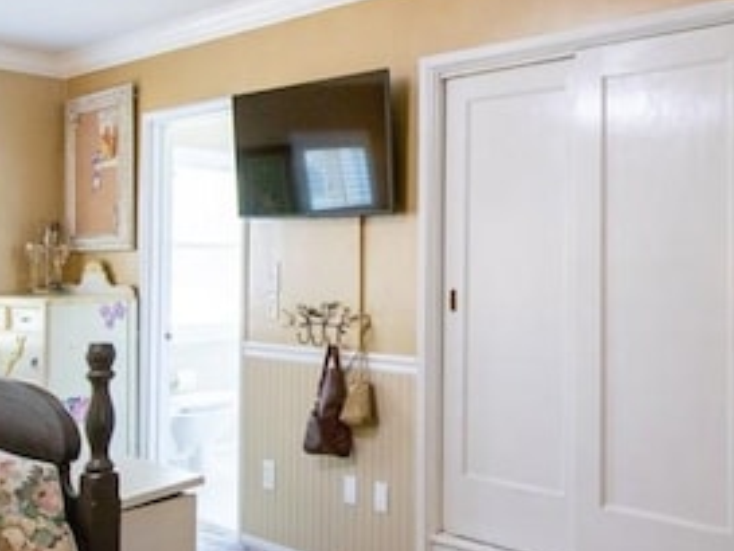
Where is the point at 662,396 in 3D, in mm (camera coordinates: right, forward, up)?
(956, 2629, -387)

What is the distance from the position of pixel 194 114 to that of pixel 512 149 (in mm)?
1965

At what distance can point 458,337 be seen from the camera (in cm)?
322

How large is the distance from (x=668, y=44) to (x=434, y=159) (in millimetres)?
1007

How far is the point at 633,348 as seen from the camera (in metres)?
2.70

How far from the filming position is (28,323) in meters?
4.44

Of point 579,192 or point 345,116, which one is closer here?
point 579,192

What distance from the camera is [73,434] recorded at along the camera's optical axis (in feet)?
8.70

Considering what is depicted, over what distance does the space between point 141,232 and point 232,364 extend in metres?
1.20

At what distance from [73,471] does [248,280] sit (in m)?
1.37

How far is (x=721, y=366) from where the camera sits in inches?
97.8

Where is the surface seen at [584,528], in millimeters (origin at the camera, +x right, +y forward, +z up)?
(749, 2829, -858)

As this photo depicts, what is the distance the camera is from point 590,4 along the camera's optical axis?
274 cm

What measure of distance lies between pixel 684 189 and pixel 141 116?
309 centimetres

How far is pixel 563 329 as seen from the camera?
292 cm

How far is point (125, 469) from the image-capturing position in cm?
316

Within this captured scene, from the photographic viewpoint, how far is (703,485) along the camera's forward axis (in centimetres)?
254

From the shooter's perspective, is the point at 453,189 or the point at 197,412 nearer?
the point at 453,189

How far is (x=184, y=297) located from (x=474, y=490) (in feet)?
8.16

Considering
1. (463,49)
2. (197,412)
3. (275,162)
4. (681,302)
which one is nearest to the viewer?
(681,302)

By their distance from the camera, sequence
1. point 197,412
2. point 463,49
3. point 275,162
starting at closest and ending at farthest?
point 463,49, point 275,162, point 197,412

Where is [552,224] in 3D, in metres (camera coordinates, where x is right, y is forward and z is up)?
(0.67, 2.94, 0.19)

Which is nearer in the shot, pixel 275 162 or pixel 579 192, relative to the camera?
pixel 579 192
